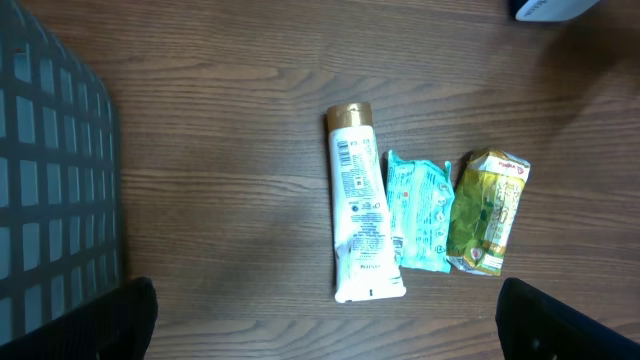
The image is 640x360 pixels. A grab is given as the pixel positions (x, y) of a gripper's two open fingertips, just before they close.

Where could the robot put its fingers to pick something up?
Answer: [[320, 199], [389, 193]]

